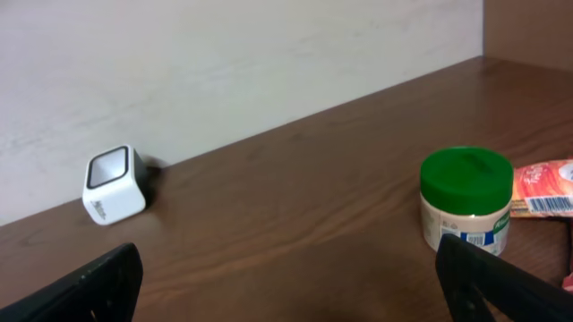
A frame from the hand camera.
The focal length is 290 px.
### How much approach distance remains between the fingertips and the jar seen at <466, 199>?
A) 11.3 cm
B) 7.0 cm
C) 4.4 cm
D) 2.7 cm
A

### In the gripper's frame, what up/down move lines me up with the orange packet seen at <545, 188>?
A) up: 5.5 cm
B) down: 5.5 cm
B

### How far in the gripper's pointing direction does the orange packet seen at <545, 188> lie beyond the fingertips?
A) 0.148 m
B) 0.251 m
A

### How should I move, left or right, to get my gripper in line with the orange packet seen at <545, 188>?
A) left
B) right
B

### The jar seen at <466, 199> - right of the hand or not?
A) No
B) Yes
B

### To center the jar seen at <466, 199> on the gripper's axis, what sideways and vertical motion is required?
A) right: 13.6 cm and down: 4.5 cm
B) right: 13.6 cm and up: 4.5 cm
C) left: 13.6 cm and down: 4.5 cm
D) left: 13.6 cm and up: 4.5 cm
A

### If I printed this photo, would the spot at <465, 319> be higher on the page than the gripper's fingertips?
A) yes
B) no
B

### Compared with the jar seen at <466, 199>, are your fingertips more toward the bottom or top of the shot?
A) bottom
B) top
A

